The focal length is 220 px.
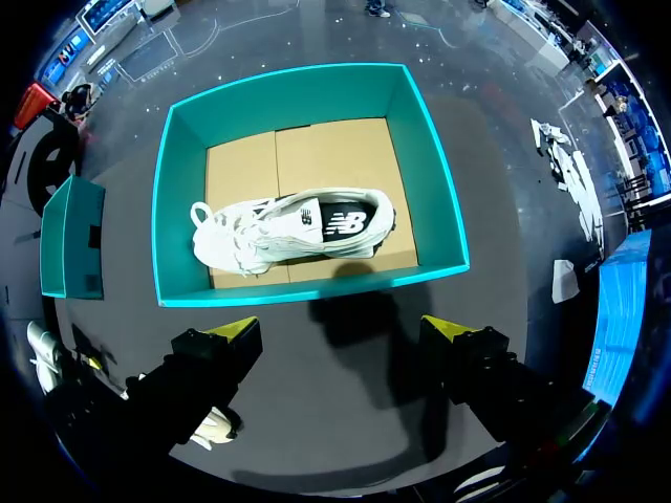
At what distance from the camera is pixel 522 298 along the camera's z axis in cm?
35.6

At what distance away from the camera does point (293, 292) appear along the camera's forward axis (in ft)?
0.680

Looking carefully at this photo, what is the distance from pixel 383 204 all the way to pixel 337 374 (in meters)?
0.284

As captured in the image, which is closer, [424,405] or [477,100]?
[424,405]

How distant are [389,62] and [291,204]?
470 millimetres

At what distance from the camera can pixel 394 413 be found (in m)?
0.318

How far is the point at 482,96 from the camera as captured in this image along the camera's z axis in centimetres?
42.0

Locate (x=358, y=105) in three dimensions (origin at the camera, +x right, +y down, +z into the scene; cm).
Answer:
(3.1, -23.6, 33.5)

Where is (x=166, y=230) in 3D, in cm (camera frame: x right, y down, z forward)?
(-23.1, -1.5, 22.9)

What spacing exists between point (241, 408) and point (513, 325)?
58.0 cm

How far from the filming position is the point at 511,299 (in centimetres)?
35.4

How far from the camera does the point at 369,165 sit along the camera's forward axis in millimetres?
366

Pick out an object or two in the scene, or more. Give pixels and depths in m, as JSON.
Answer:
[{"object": "teal shoebox", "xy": [167, 199], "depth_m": 0.234}]

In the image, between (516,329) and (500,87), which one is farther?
(500,87)

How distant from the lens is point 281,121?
1.121 feet

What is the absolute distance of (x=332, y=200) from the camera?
0.292 m

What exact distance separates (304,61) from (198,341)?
584mm

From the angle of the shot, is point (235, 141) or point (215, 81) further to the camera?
point (215, 81)
